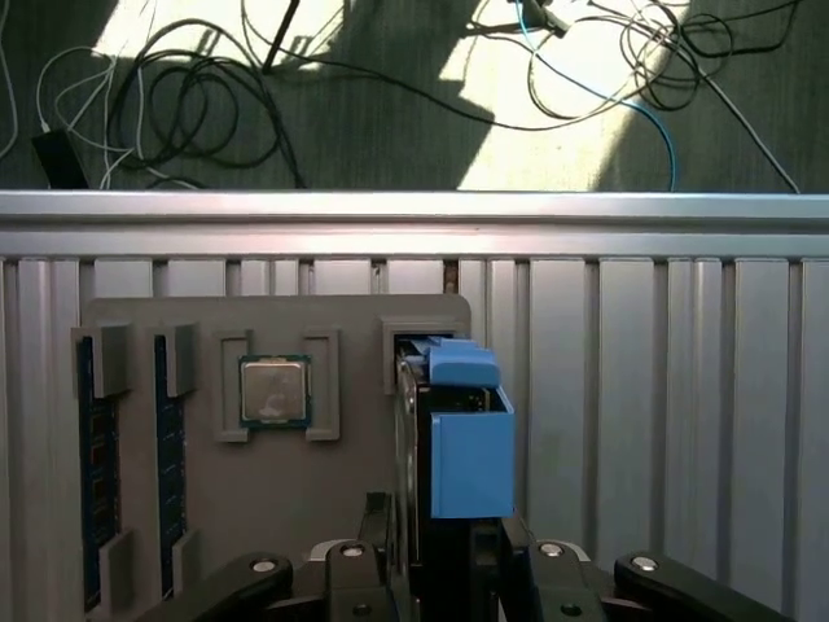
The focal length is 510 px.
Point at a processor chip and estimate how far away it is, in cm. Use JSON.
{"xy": [275, 381], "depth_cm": 26.2}
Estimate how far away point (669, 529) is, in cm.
29.4
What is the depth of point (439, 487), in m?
0.12
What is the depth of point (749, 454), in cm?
29.4
